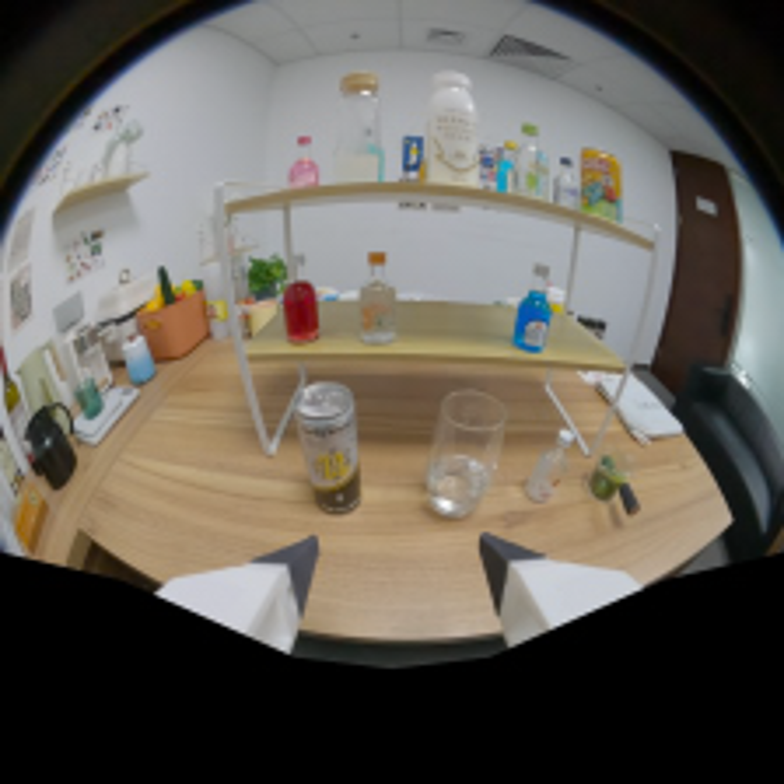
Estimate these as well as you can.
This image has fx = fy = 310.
Input: How far from the camera would you say the soda can near column 323, row 411 is?
Output: 25.6 centimeters
Input: Grasp planning: width of the soda can near column 323, row 411?
Output: 4.5 centimeters
Input: Work out how far the soda can near column 323, row 411 is from the red bottle near column 299, row 309.
Output: 12.3 centimeters
